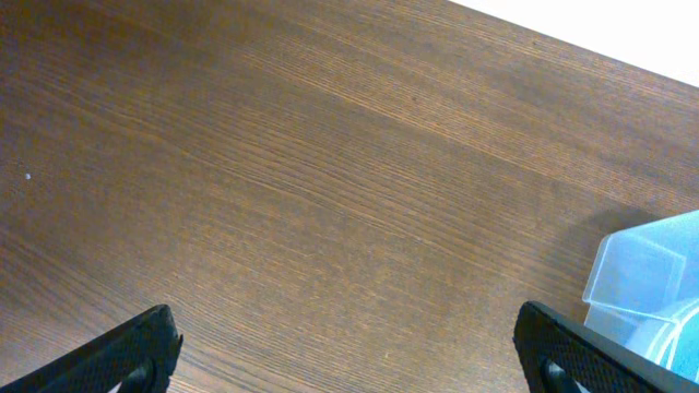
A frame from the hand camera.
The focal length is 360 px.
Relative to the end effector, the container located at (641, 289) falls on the right.
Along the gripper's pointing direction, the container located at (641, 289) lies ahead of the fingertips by 7in.
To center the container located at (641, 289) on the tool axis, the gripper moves 10in right and 5in down.
